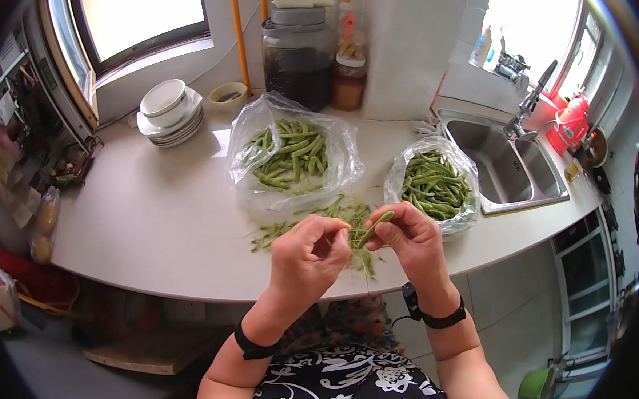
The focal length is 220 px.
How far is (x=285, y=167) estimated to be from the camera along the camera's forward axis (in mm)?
455

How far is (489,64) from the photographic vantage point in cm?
55.8

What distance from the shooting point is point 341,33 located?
443 millimetres

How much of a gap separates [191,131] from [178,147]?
74 millimetres

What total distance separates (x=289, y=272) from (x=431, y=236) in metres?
0.16

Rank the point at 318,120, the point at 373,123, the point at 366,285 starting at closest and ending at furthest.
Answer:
the point at 366,285, the point at 318,120, the point at 373,123

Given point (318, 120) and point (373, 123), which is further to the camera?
point (373, 123)

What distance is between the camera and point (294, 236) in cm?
22.0

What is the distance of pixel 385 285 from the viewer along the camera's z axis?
35.4cm

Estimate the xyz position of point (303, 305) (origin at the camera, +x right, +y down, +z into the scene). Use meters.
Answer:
(-0.016, 0.113, 0.221)

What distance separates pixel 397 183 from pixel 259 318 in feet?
1.02

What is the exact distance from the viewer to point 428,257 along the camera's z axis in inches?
8.91

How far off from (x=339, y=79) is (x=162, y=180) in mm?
528

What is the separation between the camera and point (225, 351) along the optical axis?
230mm

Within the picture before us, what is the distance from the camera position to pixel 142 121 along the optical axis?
425 millimetres

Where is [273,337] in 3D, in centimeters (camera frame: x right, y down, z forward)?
(-5.3, 16.5, 22.7)

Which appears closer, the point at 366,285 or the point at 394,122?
the point at 366,285

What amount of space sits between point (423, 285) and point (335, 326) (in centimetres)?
40.5

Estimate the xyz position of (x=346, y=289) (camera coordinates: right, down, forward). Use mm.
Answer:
(46, 154, 363)

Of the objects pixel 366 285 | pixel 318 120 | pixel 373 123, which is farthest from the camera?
pixel 373 123

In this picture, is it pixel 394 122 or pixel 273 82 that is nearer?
pixel 273 82

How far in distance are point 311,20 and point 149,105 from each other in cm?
43.5

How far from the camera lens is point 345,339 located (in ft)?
1.50
